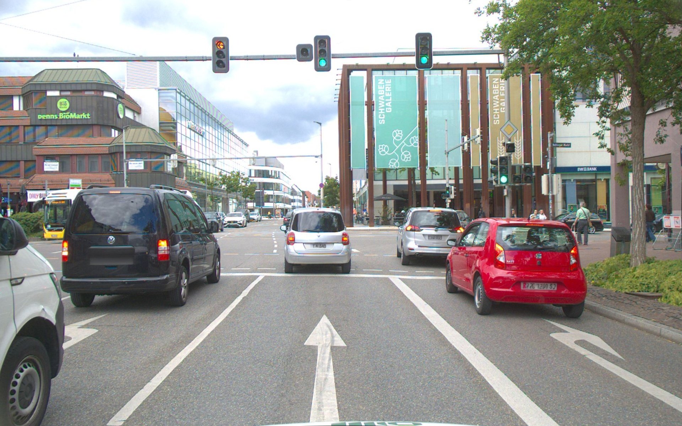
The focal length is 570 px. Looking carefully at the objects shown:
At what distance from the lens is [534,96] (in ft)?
159

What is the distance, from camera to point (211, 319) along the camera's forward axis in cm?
801

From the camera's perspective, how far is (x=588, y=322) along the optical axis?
8.47 m

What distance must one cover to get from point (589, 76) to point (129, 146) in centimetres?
4792

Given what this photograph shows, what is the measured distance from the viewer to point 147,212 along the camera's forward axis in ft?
35.0

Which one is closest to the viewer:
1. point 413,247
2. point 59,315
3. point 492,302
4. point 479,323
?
point 59,315

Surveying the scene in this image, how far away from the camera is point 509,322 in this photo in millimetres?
8133

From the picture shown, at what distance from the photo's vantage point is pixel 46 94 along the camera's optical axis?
197ft

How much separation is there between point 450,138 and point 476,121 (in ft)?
8.62

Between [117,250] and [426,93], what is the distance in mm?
41622

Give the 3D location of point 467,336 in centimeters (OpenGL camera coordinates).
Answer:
(152, -152, -721)

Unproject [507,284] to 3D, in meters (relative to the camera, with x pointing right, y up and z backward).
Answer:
(2.37, -1.05, -8.46)

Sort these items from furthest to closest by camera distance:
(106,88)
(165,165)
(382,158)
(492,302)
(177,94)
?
(177,94) → (106,88) → (165,165) → (382,158) → (492,302)

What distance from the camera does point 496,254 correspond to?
8590mm

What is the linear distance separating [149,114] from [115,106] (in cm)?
1270

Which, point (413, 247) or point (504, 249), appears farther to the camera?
point (413, 247)

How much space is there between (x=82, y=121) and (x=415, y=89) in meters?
35.5

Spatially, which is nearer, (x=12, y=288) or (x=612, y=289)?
(x=12, y=288)

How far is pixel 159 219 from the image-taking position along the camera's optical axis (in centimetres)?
858

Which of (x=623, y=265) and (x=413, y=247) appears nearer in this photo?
(x=623, y=265)

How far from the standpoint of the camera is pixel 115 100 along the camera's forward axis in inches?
2448

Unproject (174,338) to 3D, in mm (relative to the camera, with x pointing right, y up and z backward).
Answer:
(-2018, -1439, -6721)

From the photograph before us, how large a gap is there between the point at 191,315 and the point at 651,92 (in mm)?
9653
